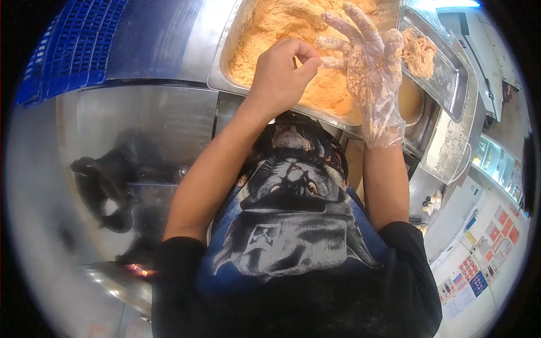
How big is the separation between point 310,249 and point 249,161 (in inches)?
9.85

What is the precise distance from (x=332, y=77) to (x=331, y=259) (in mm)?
421

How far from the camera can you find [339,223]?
159 millimetres

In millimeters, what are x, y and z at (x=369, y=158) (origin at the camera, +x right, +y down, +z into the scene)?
(170, -27, 262)

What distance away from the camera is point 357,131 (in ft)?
1.021

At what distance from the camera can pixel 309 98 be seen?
381mm

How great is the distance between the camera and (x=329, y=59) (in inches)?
8.36

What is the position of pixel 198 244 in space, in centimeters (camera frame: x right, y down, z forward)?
(-10.8, 10.6, 22.7)

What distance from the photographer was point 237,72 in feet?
0.969

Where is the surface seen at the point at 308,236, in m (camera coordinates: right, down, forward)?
(0.030, 0.052, 0.132)

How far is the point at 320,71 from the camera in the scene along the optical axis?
0.367 metres

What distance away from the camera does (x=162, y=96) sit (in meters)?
1.163

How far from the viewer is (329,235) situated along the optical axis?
0.440 ft

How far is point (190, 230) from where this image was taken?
0.242 metres
